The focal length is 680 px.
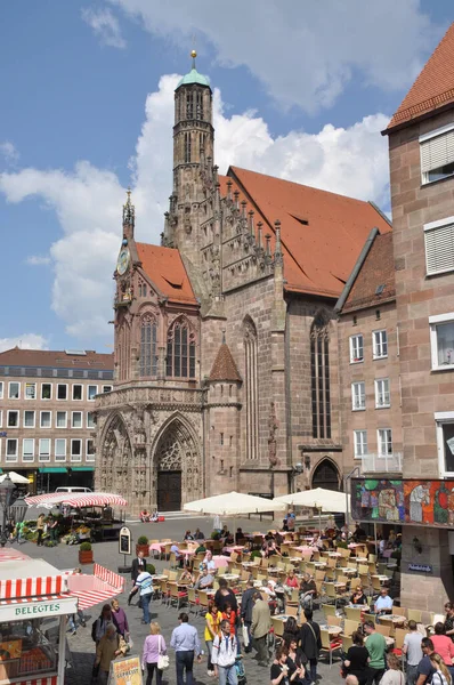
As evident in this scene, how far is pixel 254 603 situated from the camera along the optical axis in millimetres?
12469

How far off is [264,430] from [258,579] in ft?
61.7

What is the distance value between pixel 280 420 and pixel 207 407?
6.40 m

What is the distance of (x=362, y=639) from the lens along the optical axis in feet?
31.3

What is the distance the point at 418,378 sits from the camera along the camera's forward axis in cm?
1502

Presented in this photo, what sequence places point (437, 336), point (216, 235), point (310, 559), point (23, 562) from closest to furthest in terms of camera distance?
point (23, 562)
point (437, 336)
point (310, 559)
point (216, 235)

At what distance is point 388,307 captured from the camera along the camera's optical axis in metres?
28.1

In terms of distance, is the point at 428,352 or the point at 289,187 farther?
the point at 289,187

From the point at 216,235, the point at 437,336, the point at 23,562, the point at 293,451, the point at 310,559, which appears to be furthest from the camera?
the point at 216,235

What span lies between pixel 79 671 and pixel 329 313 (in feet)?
90.4

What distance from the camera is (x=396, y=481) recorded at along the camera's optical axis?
15.0 meters

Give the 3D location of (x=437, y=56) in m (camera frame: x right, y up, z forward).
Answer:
(5.18, 7.03, 16.64)

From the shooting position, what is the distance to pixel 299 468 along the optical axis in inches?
1331

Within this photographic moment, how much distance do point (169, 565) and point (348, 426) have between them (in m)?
11.2

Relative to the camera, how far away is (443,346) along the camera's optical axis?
14750 millimetres

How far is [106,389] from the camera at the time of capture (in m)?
62.1

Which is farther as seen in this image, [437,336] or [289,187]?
[289,187]

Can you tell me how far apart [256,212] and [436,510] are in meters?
28.9

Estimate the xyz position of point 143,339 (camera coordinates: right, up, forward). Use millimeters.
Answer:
(-5037, 171, 40625)

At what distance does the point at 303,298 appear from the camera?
36.1m

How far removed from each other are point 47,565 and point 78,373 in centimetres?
5401

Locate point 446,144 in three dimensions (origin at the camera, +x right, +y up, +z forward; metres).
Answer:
(4.93, 4.45, 15.20)
